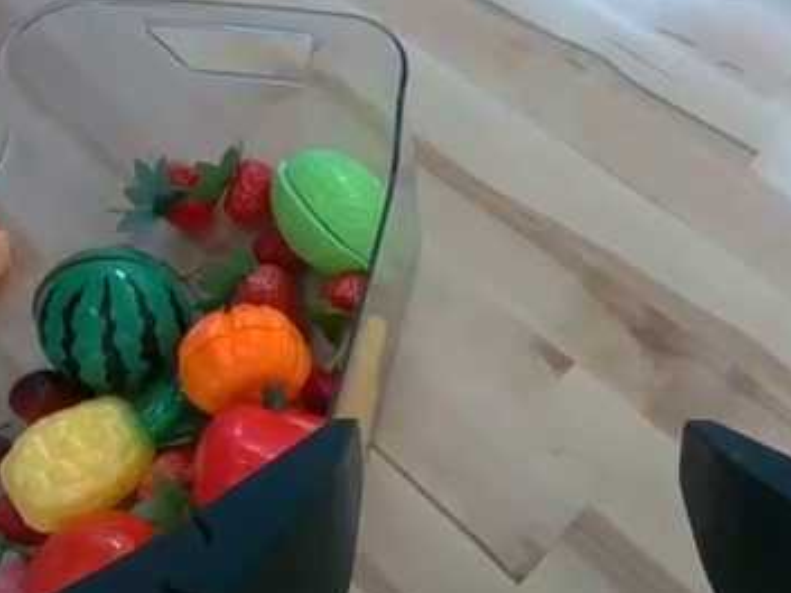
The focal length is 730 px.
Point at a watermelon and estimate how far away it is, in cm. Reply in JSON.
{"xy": [113, 314], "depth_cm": 29.0}
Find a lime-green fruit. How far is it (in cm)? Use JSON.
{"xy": [328, 193], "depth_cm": 31.9}
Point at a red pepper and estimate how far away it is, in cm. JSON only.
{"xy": [254, 430], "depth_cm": 26.7}
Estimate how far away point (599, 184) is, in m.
0.362
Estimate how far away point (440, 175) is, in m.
0.372
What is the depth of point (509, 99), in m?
0.388
